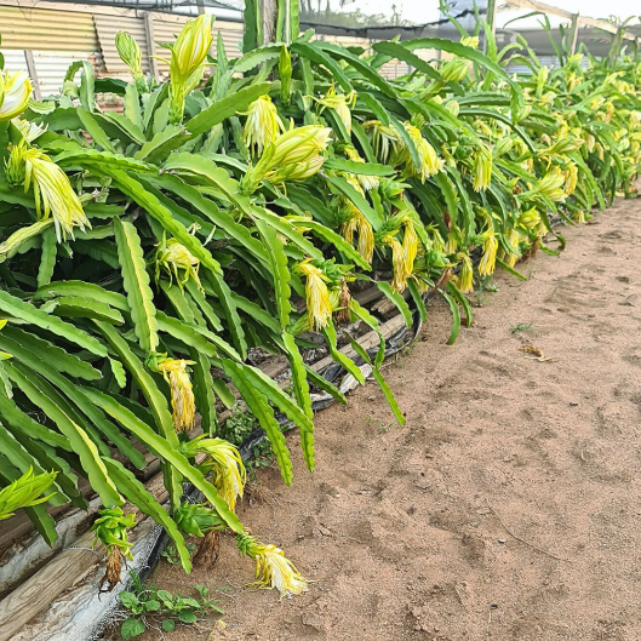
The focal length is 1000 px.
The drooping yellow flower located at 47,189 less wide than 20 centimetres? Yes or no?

Yes.

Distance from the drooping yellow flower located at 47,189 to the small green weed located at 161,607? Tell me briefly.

My estimate is 88 centimetres.

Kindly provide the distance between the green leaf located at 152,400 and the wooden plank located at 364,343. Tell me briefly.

Close to 115 centimetres.

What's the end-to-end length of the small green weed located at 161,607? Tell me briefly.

19 centimetres, roughly.

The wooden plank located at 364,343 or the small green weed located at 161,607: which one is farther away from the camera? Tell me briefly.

Probably the wooden plank.

